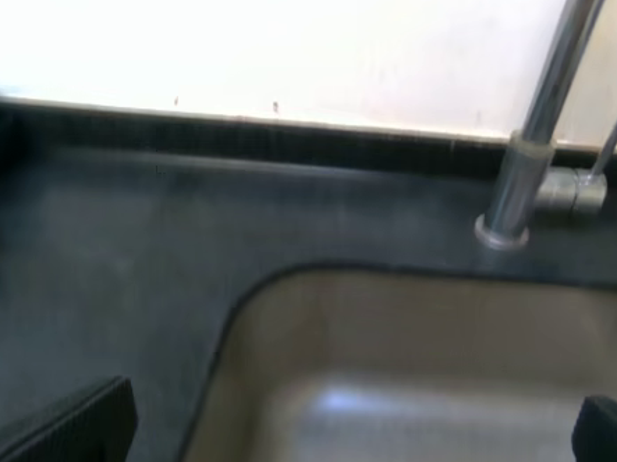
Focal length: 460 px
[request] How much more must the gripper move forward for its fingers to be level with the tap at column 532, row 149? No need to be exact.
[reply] Close to 11 in.
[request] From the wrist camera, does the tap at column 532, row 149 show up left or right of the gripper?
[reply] Easy: right.
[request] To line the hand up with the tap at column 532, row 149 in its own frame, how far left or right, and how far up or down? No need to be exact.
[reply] It's 5 in to the right and 1 in down.
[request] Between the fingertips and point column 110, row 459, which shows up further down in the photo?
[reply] In the photo, point column 110, row 459 appears further down.
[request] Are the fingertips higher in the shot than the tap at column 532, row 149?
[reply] No.
